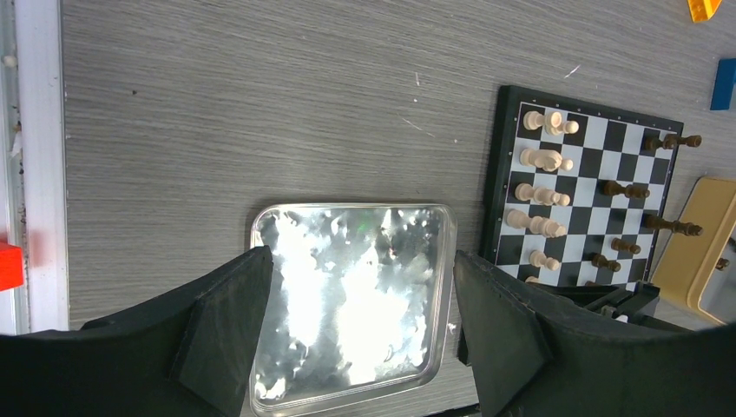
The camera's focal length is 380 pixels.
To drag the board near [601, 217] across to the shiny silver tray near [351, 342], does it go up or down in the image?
down

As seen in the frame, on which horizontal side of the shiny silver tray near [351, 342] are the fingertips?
right

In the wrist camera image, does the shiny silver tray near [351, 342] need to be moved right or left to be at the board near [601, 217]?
right

